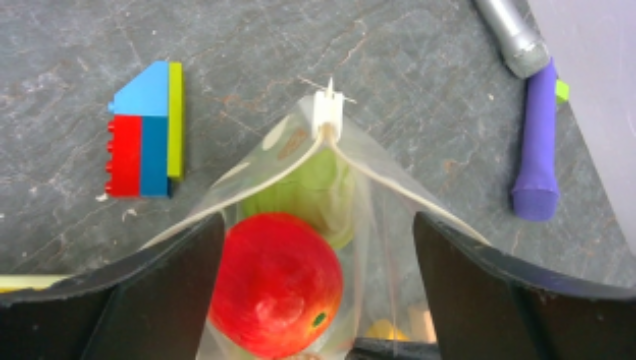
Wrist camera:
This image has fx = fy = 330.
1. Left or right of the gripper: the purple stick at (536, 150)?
right
